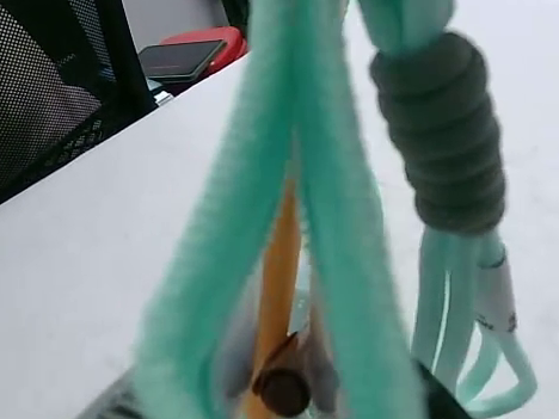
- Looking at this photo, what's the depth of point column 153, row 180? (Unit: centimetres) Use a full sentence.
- The depth of point column 153, row 180 is 43.0 centimetres.
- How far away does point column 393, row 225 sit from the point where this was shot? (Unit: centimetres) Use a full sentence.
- Point column 393, row 225 appears at a camera distance of 31.6 centimetres.
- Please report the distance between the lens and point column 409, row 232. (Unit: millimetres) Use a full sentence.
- From the viewpoint of this photo, point column 409, row 232 is 307 millimetres away.
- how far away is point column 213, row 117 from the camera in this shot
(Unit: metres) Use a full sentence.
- Measured from the camera, point column 213, row 117 is 0.476 metres away.
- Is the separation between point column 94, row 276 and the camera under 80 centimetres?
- yes
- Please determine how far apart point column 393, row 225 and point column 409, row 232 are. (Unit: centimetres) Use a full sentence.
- The segment joining point column 393, row 225 and point column 409, row 232 has a length of 1.2 centimetres.
